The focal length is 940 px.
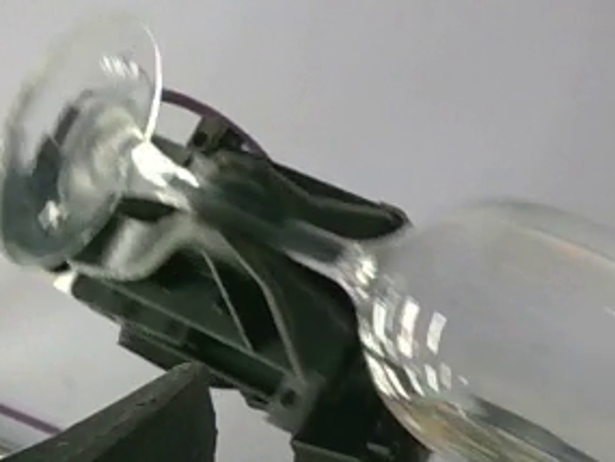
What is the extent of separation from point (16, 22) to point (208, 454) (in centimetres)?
83.4

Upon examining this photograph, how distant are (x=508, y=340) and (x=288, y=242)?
0.064 m

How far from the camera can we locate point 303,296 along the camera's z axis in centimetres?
26.1

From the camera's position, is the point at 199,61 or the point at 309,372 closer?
the point at 309,372

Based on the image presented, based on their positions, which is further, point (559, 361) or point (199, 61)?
point (199, 61)

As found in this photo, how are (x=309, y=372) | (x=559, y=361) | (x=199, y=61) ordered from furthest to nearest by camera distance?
1. (x=199, y=61)
2. (x=309, y=372)
3. (x=559, y=361)

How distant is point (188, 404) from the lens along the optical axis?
0.458ft

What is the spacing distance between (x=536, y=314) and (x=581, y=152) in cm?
61.5

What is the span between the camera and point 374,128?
835 millimetres

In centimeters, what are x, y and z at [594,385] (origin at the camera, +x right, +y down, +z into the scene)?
(6.6, 3.5, 20.5)

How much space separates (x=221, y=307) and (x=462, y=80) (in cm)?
55.7

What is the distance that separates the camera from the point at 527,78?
793mm

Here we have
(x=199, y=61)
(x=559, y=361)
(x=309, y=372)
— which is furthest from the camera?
(x=199, y=61)

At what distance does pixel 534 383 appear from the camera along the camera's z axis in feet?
0.679

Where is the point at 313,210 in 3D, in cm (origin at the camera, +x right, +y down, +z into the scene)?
(0.3, -0.5, 24.6)

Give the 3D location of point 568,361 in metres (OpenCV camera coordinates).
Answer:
(0.060, 0.030, 0.206)

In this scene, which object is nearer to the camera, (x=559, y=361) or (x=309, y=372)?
(x=559, y=361)

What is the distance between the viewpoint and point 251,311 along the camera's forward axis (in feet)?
0.943

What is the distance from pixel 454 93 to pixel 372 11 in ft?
0.329

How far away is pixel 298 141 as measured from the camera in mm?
855

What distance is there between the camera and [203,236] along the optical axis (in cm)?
25.3

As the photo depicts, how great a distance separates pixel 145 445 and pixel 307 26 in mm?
748

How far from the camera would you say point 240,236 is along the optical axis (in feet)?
0.790
